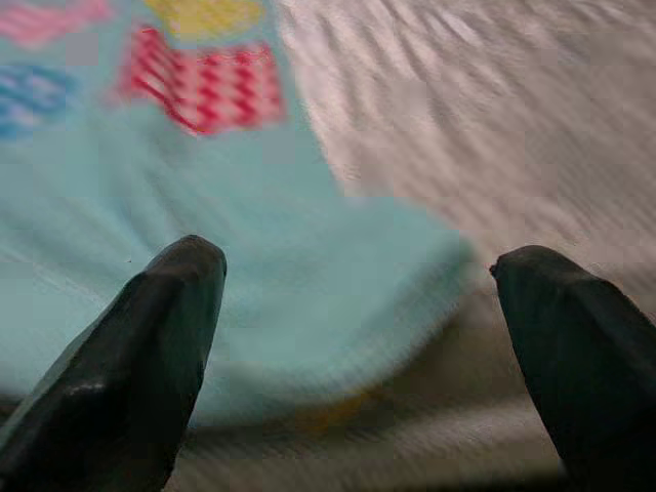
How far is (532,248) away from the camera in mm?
98

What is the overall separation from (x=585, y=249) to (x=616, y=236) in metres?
0.022

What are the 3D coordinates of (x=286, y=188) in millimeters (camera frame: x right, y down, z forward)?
(-25, -32, 239)

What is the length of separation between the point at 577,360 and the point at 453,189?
0.617 feet

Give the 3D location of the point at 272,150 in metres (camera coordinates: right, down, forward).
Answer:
(-0.037, -0.061, 0.271)

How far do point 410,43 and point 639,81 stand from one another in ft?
0.653

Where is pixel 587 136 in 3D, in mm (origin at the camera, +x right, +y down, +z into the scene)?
(179, -74, 285)

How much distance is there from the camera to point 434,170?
262mm

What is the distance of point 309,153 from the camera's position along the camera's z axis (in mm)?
269

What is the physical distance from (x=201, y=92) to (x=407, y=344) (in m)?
0.267

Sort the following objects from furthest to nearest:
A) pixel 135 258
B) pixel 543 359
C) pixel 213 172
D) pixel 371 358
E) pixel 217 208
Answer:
pixel 213 172 → pixel 217 208 → pixel 135 258 → pixel 371 358 → pixel 543 359

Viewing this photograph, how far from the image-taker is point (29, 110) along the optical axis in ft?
0.993

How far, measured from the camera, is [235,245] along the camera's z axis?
0.661 feet

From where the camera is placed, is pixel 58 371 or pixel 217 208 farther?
pixel 217 208

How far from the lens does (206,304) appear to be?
0.286 ft

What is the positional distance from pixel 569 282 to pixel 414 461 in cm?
17.9

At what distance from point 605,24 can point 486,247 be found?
1.256ft

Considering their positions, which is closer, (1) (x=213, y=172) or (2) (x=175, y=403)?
(2) (x=175, y=403)

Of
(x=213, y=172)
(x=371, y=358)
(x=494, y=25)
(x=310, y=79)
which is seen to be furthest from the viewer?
(x=494, y=25)

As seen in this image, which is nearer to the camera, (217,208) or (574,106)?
(217,208)

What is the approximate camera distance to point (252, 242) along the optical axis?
203 millimetres

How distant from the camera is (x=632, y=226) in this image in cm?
22.2

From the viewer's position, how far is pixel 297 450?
0.681 ft
